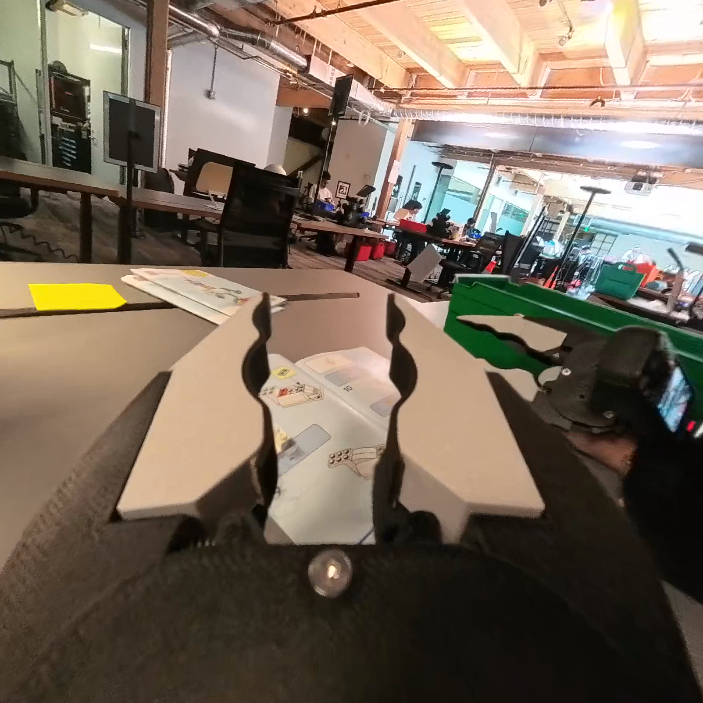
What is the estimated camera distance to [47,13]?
385.9cm

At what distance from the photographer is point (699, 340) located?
1.574 feet

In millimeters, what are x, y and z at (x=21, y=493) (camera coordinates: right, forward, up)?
(-162, 168, -69)

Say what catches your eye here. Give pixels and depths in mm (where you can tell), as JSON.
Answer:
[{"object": "grey table", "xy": [26, 389], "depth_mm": 229}, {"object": "yellow note", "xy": [74, 297], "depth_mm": 365}, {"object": "green tray", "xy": [559, 304]}, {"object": "open instruction booklet", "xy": [322, 394], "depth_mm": 277}]

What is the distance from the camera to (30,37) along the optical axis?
377.0 centimetres

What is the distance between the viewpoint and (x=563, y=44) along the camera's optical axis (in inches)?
168.10

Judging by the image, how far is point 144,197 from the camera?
205.7 cm

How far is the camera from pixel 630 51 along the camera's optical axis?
13.135ft

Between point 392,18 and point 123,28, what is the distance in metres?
3.594

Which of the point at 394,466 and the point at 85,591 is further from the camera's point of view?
the point at 394,466

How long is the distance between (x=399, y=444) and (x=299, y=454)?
6.21 inches

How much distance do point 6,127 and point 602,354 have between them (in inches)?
131.11

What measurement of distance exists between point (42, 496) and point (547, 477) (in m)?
0.218

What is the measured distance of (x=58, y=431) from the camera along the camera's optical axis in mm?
206

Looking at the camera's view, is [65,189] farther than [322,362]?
Yes

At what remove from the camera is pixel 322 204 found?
4778 mm

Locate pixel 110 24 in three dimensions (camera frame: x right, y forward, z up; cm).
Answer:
(-322.9, 428.3, 436.4)

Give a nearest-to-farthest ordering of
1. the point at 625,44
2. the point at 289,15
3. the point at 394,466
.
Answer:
the point at 394,466, the point at 625,44, the point at 289,15
